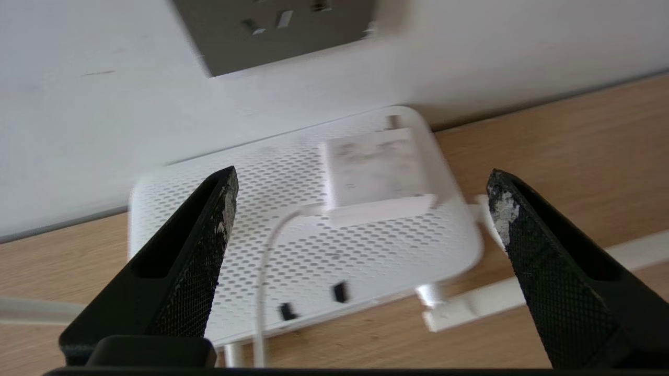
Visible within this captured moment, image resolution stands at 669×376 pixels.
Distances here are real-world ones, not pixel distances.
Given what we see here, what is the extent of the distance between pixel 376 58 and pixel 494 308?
19.9 cm

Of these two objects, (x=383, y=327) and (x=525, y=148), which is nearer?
(x=383, y=327)

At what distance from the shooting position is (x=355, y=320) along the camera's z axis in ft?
0.76

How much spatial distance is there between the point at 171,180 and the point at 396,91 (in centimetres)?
20.0

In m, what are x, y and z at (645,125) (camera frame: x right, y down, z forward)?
(0.270, -0.059, 0.293)

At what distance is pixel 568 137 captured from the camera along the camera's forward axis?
0.29 metres

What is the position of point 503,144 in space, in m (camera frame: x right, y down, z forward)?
(0.146, -0.042, 0.295)

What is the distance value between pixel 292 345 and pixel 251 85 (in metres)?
0.18

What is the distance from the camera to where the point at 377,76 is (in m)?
0.28

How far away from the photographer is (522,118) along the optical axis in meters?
0.31

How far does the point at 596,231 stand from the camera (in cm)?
25.1

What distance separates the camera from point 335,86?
0.27m

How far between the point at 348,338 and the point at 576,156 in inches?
9.44

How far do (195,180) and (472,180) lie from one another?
222 millimetres

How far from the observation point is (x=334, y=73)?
25.9 cm

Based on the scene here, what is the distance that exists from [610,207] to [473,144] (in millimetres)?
113

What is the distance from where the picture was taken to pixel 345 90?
0.28m

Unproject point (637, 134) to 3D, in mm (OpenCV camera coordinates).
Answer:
(260, -51, 289)

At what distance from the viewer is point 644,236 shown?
0.794ft
